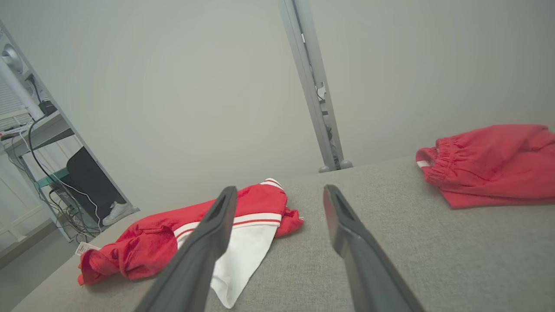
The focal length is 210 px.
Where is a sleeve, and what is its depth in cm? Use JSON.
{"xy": [137, 256], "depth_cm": 29.0}
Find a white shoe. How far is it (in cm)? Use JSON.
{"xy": [122, 209], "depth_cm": 165.3}
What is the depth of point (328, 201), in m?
0.097
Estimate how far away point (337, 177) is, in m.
0.401
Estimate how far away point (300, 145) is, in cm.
71.2
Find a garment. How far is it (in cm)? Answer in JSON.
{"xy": [488, 166], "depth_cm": 22.8}
